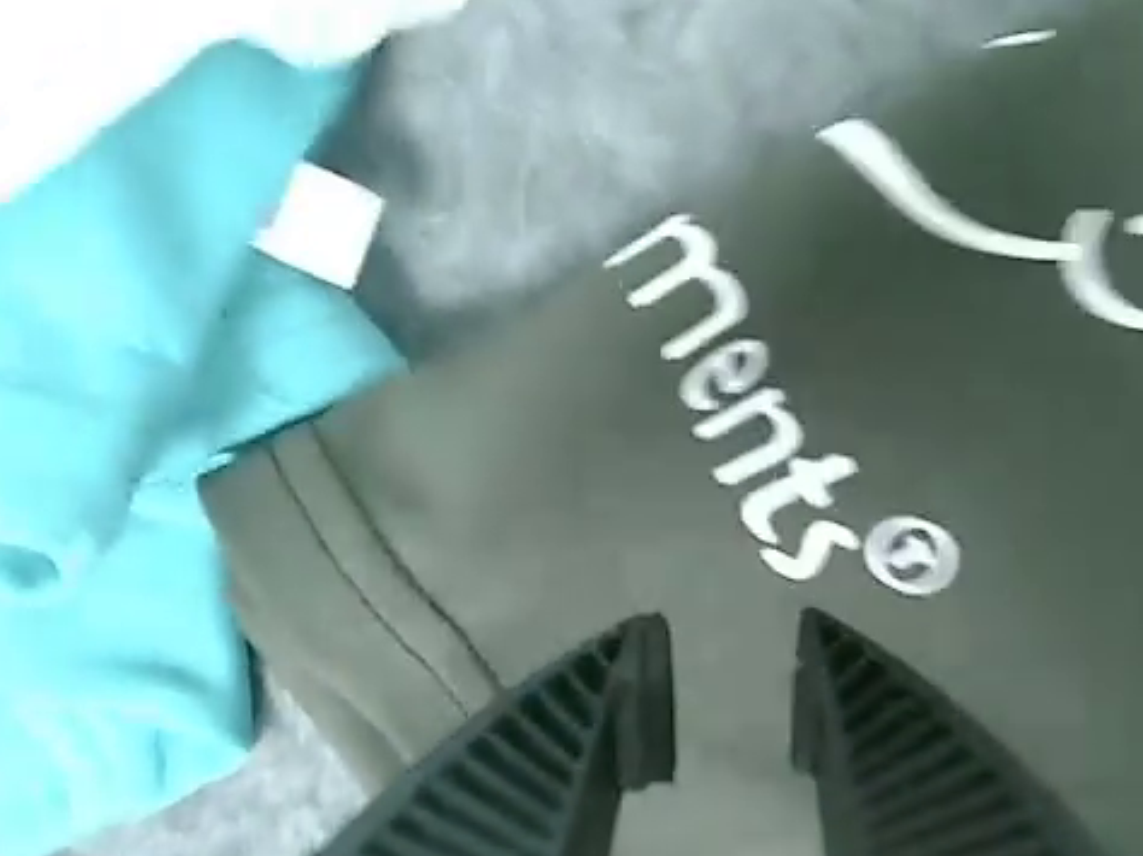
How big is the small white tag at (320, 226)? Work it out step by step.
Physical size ≈ 1.4 cm
Edges: (301, 270), (342, 180)
Apparent size = √((342 − 301)² + (270 − 180)²) = 99 px
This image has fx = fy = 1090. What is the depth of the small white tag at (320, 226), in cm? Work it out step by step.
Depth = focal length × physical size ÷ apparent size = 1090 × 1.4 ÷ 99 = 15.4 cm
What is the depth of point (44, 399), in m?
0.13
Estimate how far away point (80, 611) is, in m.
0.17
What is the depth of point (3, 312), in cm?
12.9
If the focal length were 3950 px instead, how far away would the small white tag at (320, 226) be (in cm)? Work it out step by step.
Depth = focal length × physical size ÷ apparent size = 3950 × 1.4 ÷ 99 = 55.9 cm
